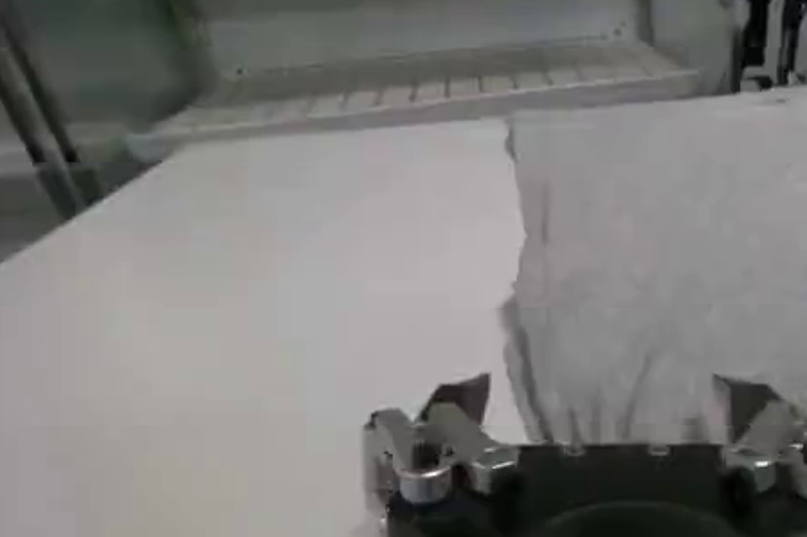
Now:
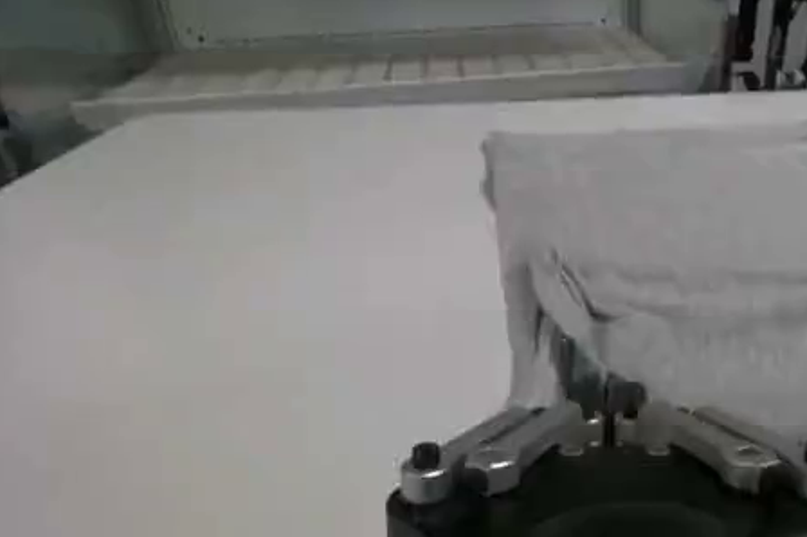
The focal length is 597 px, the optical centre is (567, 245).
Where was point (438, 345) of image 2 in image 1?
[463, 324]
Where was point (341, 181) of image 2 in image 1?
[374, 191]
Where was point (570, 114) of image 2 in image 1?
[582, 123]
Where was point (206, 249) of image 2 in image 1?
[259, 253]
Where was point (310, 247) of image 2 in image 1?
[349, 248]
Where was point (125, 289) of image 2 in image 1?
[193, 288]
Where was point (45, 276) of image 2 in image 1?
[127, 280]
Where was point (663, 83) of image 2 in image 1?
[676, 91]
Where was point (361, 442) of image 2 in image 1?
[399, 401]
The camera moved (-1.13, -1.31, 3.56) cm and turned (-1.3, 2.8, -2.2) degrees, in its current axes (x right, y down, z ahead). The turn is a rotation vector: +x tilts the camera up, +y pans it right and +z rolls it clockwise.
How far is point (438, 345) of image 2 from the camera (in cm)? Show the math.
Same point in image 1: (463, 324)
Lens distortion: small
With the camera's turn undone = (463, 324) rotated by (1.3, -2.8, 2.2) degrees = (430, 306)
Parallax in y = 306 - 345 = -39 px
Pixels from centre = 306 - 245 = 61 px
Depth = (focal length * move down - pixels from centre * move ahead) / parallax = (597 * (-1.31) - 61 * 3.56) / (-39) = (-782.07 - 217.16) / (-39) = -999.23 / (-39) = 25.6 cm
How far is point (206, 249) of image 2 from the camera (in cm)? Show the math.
Same point in image 1: (259, 253)
Lens distortion: small
With the camera's turn undone = (259, 253) rotated by (1.3, -2.8, 2.2) degrees = (221, 227)
Parallax in y = 227 - 249 = -22 px
Pixels from centre = 227 - 245 = -18 px
Depth = (focal length * move down - pixels from centre * move ahead) / parallax = (597 * (-1.31) - (-18) * 3.56) / (-22) = (-782.07 - (-64.08)) / (-22) = -717.99 / (-22) = 32.6 cm
